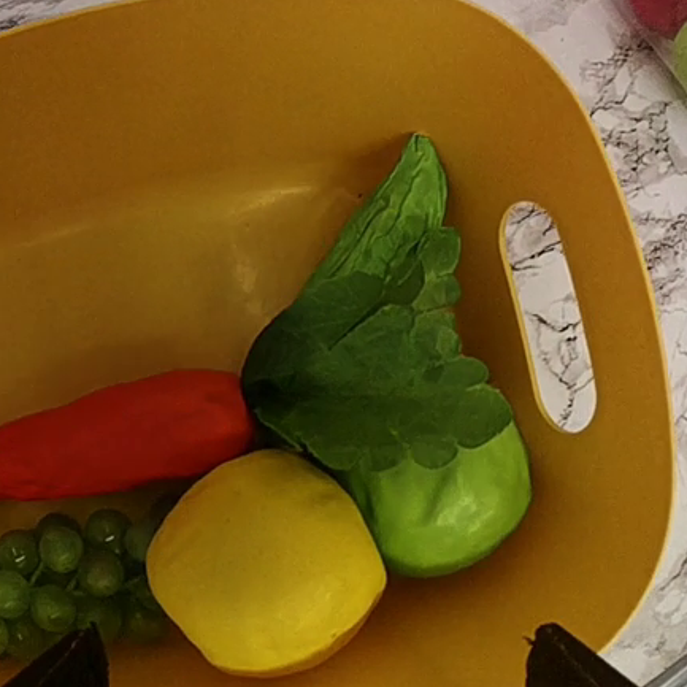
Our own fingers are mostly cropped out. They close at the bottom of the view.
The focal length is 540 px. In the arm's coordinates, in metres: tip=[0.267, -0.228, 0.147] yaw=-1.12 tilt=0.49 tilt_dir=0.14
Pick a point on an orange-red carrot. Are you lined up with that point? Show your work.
Orange-red carrot: at (170, 426)
Spot straight below the gripper: (284, 577)
Error right in the image ≈ -0.035 m
Error up in the image ≈ 0.045 m
Image right, in the arm's axes = (cos(yaw), sin(yaw)) = (cos(-1.12), sin(-1.12)) = (0.436, -0.900)
Image up, in the arm's axes = (-sin(yaw), cos(yaw)) = (0.900, 0.436)
Move = error right × image right + error up × image up = -0.035 × (0.436, -0.900) + 0.045 × (0.900, 0.436) = (0.025, 0.051) m
Target = tip + move = (0.267, -0.228) + (0.025, 0.051) = (0.292, -0.177) m
Length of the move = √(0.025² + 0.051²) = 0.057 m
Lined up (within 0.02 m)? 0.057 ≥ 0.02, so no
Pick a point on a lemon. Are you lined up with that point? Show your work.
Lemon: at (265, 568)
Spot straight below the gripper: (284, 577)
Error right in the image ≈ -0.005 m
Error up in the image ≈ 0.004 m
Image right, in the arm's axes = (cos(yaw), sin(yaw)) = (cos(-1.12), sin(-1.12)) = (0.436, -0.900)
Image up, in the arm's axes = (-sin(yaw), cos(yaw)) = (0.900, 0.436)
Move = error right × image right + error up × image up = -0.005 × (0.436, -0.900) + 0.004 × (0.900, 0.436) = (0.001, 0.006) m
Target = tip + move = (0.267, -0.228) + (0.001, 0.006) = (0.268, -0.222) m
Length of the move = √(0.001² + 0.006²) = 0.006 m
Lined up (within 0.02 m)? 0.006 < 0.02, so yes
